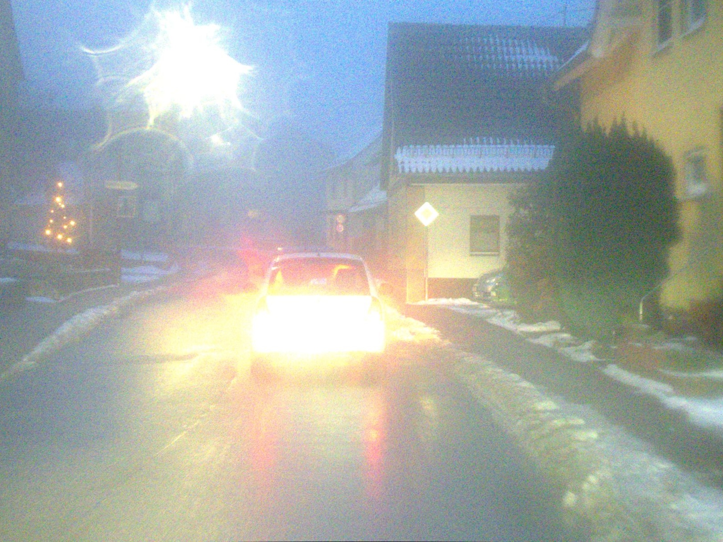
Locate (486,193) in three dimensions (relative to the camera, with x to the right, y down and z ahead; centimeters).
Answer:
(307, -188, 3793)

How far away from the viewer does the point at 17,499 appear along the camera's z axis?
924cm

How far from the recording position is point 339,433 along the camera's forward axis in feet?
56.0

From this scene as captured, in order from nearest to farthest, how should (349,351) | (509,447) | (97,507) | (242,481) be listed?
(97,507), (242,481), (509,447), (349,351)

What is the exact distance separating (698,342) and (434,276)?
20292 mm

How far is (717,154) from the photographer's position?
20496mm

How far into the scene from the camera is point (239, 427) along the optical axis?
13.1 m

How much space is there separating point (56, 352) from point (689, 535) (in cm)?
1449

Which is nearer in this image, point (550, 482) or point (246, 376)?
point (550, 482)

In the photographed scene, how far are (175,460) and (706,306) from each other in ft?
38.6

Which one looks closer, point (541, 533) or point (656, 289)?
point (541, 533)

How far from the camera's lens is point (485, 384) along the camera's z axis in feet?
54.0

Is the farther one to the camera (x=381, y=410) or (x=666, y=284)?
(x=666, y=284)

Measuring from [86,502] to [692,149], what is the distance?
565 inches

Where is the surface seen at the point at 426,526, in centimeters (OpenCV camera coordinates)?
(35, 136, 830)

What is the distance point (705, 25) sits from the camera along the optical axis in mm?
21320

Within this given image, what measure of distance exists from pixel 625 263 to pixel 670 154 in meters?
1.61

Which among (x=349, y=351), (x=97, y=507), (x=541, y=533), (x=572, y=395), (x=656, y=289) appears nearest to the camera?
(x=541, y=533)

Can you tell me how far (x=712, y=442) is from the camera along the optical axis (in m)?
12.0

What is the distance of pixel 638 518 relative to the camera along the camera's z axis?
8605 millimetres

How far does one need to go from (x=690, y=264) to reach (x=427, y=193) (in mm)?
16128

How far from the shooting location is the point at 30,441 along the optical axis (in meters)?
11.9

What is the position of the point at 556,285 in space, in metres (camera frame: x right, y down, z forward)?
(2.95, 0.21, 23.39)
